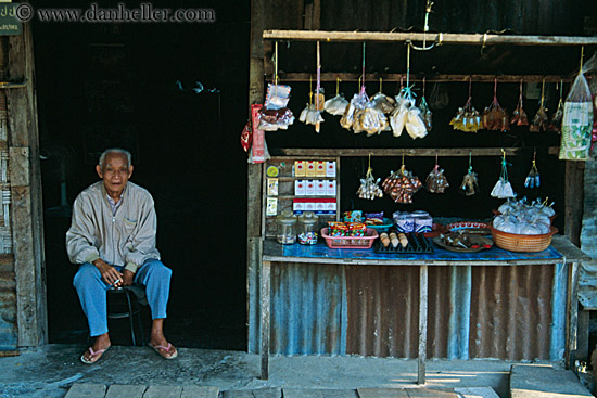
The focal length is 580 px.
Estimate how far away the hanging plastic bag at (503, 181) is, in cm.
449.6
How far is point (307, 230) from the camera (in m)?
4.355
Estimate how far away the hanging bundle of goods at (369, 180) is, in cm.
457.4
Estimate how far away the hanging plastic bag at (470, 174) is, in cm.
467.2
